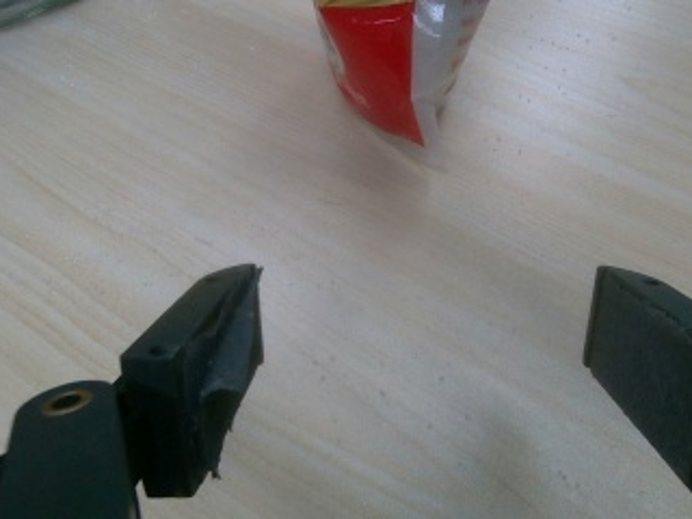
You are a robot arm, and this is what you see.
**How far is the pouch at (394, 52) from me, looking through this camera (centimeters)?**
Close to 14.0 cm.

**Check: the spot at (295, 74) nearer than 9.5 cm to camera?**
nope

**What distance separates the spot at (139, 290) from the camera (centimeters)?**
Looks like 15.9 cm.

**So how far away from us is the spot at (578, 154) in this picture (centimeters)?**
I'd say 18.0 cm.

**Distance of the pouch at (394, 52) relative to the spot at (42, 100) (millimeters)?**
161 mm or so.

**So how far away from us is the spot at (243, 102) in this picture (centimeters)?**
Approximately 20.3 cm.

